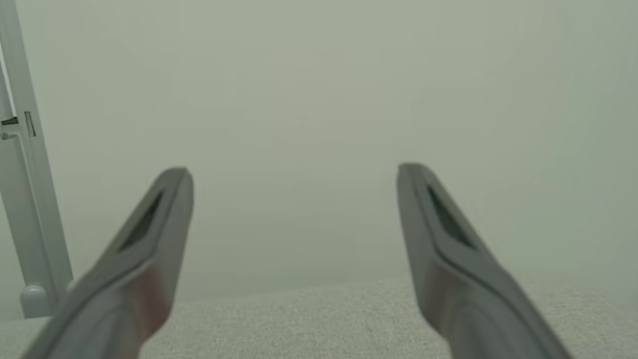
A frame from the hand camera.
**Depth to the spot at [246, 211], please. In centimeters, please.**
75.0 cm.

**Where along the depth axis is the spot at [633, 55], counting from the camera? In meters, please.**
0.747 m.

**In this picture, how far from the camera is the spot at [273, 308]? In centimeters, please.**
47.4 cm.

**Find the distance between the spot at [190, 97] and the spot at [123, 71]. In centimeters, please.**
9.5 cm.

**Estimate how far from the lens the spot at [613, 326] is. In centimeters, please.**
43.9 cm.

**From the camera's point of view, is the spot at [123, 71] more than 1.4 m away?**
No.

